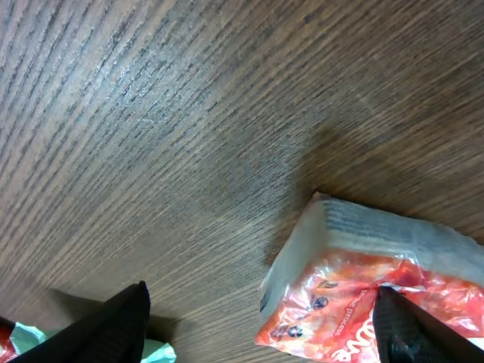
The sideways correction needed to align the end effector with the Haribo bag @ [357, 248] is 1.0 in right.
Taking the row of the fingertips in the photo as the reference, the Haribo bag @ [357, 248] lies above it.
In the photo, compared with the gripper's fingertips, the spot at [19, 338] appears lower.
